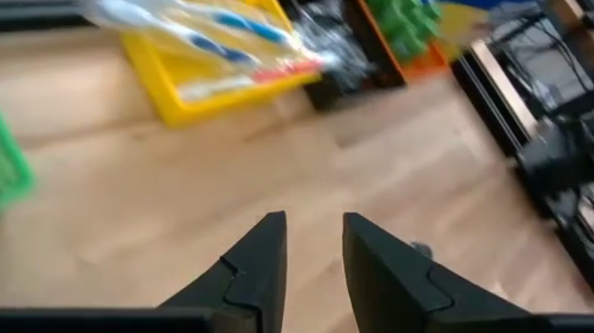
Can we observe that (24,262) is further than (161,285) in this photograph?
No

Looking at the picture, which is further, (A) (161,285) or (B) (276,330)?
(A) (161,285)

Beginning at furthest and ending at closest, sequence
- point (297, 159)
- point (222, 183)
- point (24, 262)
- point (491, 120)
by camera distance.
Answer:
1. point (491, 120)
2. point (297, 159)
3. point (222, 183)
4. point (24, 262)

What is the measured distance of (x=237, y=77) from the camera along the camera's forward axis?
1.114 ft

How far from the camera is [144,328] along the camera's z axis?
3.4 centimetres

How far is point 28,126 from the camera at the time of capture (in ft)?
0.86

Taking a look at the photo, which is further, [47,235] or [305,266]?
[305,266]

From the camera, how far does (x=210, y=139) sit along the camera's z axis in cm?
34.4

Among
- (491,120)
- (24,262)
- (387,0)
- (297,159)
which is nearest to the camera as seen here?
(24,262)

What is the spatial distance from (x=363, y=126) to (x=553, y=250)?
1.244 feet

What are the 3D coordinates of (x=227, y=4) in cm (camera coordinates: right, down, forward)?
(-5.7, -13.3, 31.5)

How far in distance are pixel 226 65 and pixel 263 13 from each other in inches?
2.23

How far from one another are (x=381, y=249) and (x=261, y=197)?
0.894 ft

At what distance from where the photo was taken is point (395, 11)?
0.46 meters

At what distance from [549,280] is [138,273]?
0.55 m

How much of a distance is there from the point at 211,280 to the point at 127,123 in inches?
10.78

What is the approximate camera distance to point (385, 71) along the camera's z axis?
46.1 cm

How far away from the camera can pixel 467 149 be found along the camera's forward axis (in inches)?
22.97

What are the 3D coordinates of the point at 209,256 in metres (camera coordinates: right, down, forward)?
(-0.068, 0.070, 0.300)

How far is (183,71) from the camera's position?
32.7cm

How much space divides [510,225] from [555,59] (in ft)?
9.84

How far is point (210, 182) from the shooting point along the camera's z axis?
32.6 cm

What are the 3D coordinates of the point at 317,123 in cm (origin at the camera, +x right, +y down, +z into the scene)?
(2.2, -4.7, 42.8)
